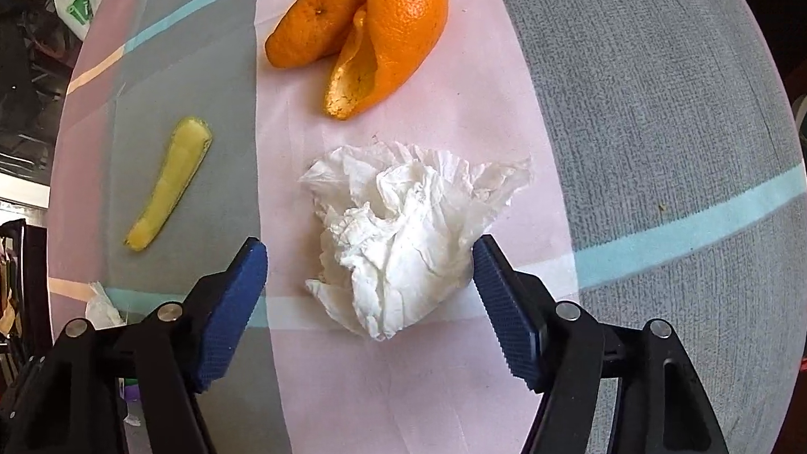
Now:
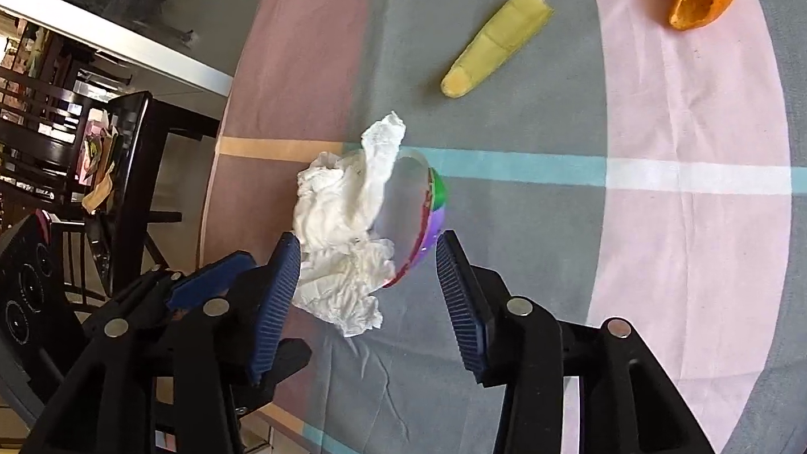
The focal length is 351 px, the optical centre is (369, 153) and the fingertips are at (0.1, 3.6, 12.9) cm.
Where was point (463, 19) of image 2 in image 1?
[152, 161]
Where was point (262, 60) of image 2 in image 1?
[56, 211]
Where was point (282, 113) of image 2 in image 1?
[70, 259]
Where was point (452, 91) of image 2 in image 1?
[135, 245]
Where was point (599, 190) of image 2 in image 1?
[263, 332]
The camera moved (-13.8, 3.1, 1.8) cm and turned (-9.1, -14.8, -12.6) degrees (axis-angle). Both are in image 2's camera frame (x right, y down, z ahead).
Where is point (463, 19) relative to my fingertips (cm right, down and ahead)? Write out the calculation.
Same point in image 1: (152, 161)
Lens distortion: too large to triangulate
Depth by eye ≈ 20.2 cm
Right of the camera ≈ 5.9 cm
Down from the camera ≈ -8.4 cm
From the fingertips = (right, down, depth) - fingertips = (5.9, -8.4, 20.2) - (0.1, 3.6, 12.9) = (5.8, -12.0, 7.3) cm
Between the fingers? no
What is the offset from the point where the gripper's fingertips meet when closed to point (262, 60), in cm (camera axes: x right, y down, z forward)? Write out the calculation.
Same point in image 1: (56, 211)
Lens distortion: too large to triangulate
Depth by eye ≈ 28.8 cm
Right of the camera ≈ -9.3 cm
Down from the camera ≈ -8.2 cm
From the fingertips = (right, down, depth) - fingertips = (-9.3, -8.2, 28.8) - (0.1, 3.6, 12.9) = (-9.4, -11.8, 15.9) cm
Between the fingers? no
